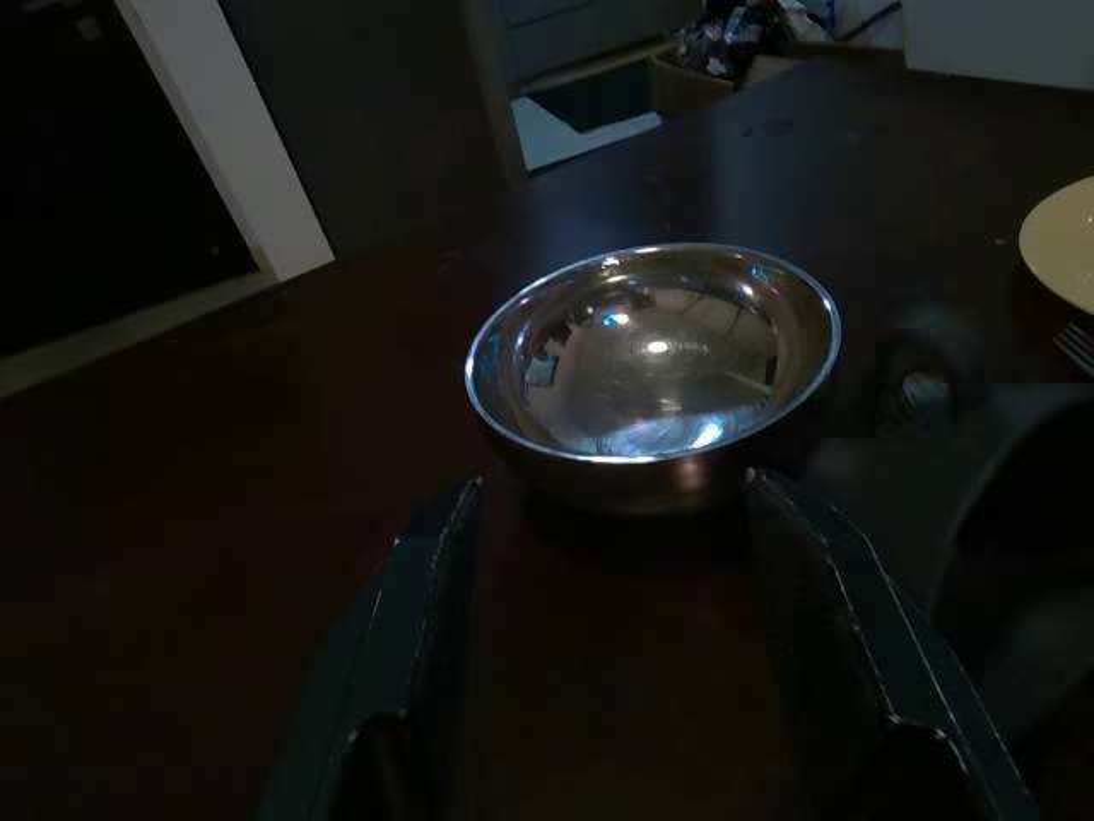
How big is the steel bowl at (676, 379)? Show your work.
True span ≈ 14.9 cm
Edge pixels: (465, 379), (828, 379)
Span in the image = 828 − 465 = 363 px
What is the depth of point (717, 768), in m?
0.217
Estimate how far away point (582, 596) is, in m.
0.279
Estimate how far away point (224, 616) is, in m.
0.322
